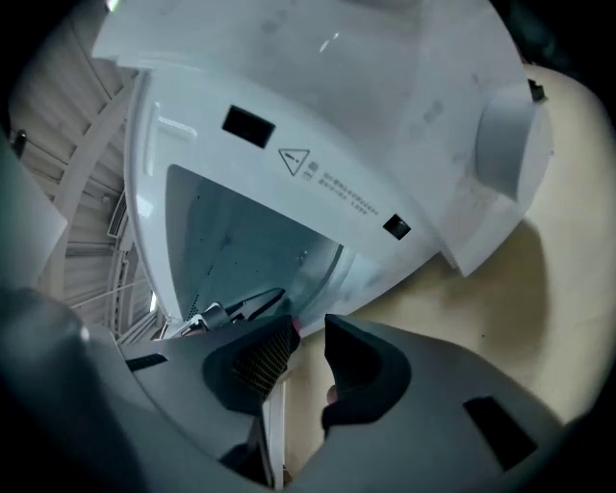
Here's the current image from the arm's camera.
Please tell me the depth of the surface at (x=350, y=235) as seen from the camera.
9.0cm
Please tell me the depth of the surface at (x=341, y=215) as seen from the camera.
8.0cm
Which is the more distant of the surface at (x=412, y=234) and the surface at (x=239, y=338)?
the surface at (x=412, y=234)
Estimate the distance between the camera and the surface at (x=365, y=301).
15.1cm
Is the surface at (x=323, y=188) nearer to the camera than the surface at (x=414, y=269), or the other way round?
the surface at (x=323, y=188)
